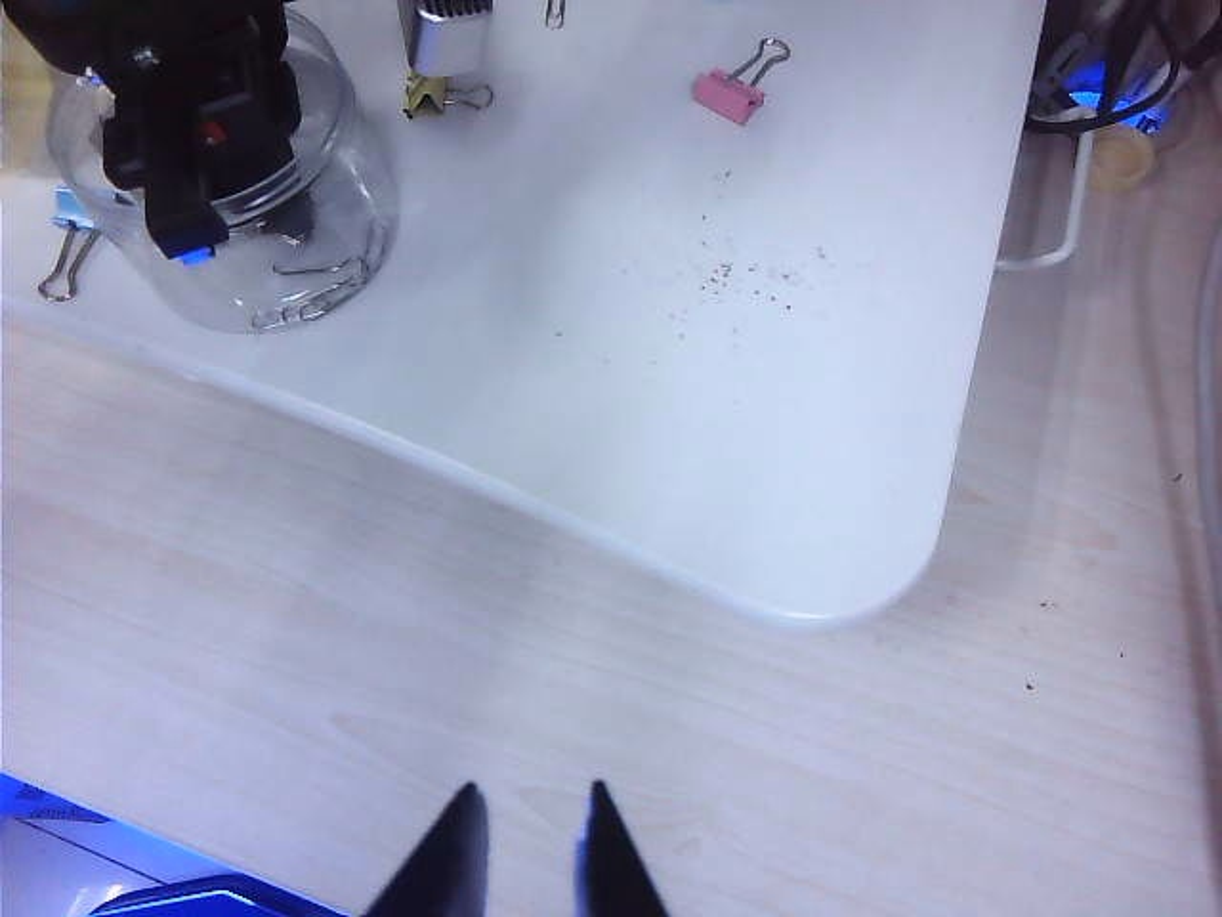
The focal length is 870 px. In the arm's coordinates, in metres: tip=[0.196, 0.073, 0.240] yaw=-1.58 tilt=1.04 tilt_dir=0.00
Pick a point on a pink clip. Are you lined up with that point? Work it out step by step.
Pink clip: pixel (718, 90)
Spot straight below the gripper: (608, 882)
Error right in the image ≈ 0.039 m
Error up in the image ≈ 0.293 m
Image right, in the arm's axes = (cos(yaw), sin(yaw)) = (cos(-1.58), sin(-1.58)) = (-0.009, -1.000)
Image up, in the arm's axes = (-sin(yaw), cos(yaw)) = (1.000, -0.009)
Move = error right × image right + error up × image up = 0.039 × (-0.009, -1.000) + 0.293 × (1.000, -0.009) = (0.293, -0.042) m
Goal = tip + move = (0.196, 0.073) + (0.293, -0.042) = (0.489, 0.031) m
Length of the move = √(0.293² + (-0.042)²) = 0.296 m
Lined up (within 0.02 m)? 0.296 ≥ 0.02, so no
